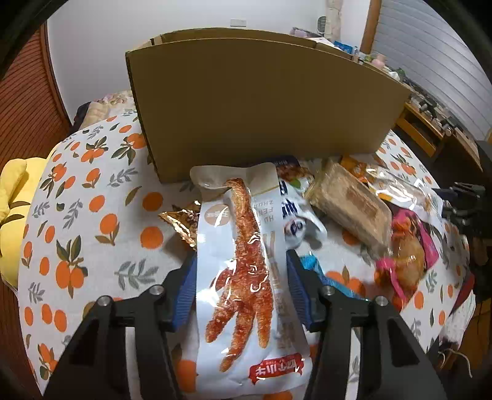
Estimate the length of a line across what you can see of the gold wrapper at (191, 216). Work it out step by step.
Actual size: about 2.4 cm
Edge pixels: (176, 232), (200, 208)
Size in the image = sqrt((200 - 176)^2 + (232 - 208)^2) = 34 px
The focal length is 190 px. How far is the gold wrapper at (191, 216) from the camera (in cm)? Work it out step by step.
Distance from the camera = focal length * actual size / size in the image = 190 * 2.4 / 34 = 13.4 cm
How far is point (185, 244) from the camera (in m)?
0.136
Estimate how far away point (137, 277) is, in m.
0.116
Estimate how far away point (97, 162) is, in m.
0.179
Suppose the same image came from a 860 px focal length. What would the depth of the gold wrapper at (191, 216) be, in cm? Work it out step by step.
Distance from the camera = focal length * actual size / size in the image = 860 * 2.4 / 34 = 60.7 cm
